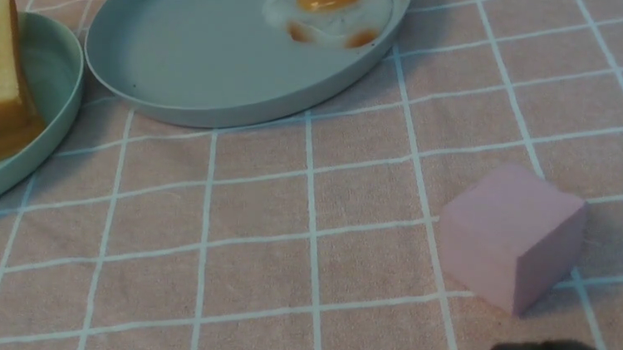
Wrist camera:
The egg is fixed. To meet it, should the pink cube located at (515, 221) go farther from the camera or closer to the camera? Reply with one of those two words. -> Farther.
Seen from the wrist camera, is moving the grey plate located at (186, 52) toward the pink cube located at (515, 221) a move to the right or to the left? -> Right.
Which direction, right or left, gets the egg over to the pink cube located at (515, 221)? -> Right.
If the grey plate located at (186, 52) were pushed to the pink cube located at (515, 221), would it move closer to the viewer or farther from the viewer? -> Closer.
